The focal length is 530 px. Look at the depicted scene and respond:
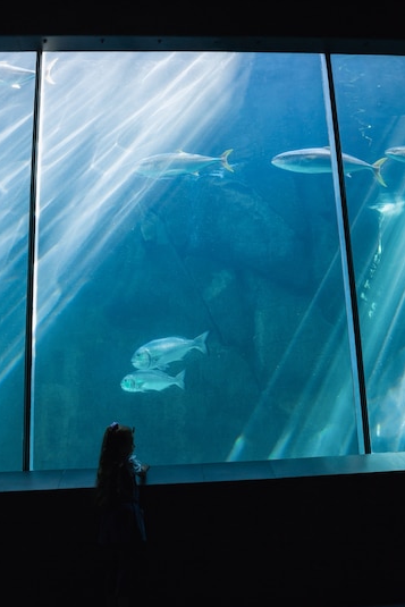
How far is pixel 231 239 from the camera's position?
17.0 meters

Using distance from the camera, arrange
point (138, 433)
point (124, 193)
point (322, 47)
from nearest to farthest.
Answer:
point (322, 47) < point (138, 433) < point (124, 193)

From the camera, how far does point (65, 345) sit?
17668mm

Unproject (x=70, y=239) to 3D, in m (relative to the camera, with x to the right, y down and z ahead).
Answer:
(-4.47, -2.16, 17.91)

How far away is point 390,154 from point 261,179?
12293 millimetres

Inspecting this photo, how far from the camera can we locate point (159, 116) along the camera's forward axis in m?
17.4

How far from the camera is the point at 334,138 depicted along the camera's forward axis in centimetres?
360

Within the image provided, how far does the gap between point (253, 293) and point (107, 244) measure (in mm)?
5838

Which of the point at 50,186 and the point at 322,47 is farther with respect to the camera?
the point at 50,186

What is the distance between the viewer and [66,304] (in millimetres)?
18495

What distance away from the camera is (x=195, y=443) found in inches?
637

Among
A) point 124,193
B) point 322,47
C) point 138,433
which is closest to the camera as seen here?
point 322,47

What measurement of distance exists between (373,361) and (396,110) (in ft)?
28.3

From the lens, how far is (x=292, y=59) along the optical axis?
60.3ft

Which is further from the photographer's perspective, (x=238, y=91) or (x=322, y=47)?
(x=238, y=91)

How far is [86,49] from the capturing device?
3425 mm

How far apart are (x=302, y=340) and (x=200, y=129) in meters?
7.88

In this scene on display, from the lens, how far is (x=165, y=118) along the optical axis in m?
17.6

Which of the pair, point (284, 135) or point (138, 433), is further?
point (284, 135)

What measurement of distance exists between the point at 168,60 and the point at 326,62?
14804 millimetres

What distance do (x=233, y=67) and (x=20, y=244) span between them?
29.1 ft

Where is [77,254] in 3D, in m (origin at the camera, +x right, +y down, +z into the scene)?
(-4.21, -1.65, 17.80)

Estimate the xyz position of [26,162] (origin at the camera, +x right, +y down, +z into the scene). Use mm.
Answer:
(-6005, -4806, 17951)
